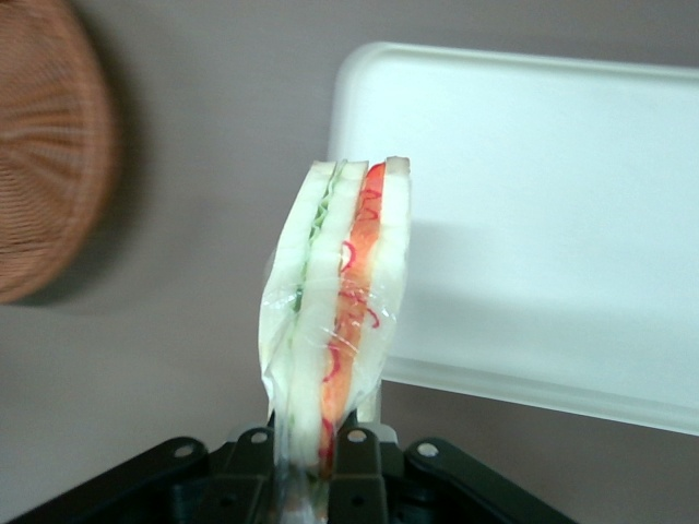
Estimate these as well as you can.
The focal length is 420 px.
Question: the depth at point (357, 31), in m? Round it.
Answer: 0.33m

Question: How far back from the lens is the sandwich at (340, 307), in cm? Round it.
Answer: 13cm

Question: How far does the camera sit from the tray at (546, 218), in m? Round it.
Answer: 0.33m

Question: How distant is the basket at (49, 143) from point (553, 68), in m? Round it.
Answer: 0.41m

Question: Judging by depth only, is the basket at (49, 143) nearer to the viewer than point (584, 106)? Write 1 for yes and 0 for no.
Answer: 0

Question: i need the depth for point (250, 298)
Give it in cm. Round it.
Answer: 38cm

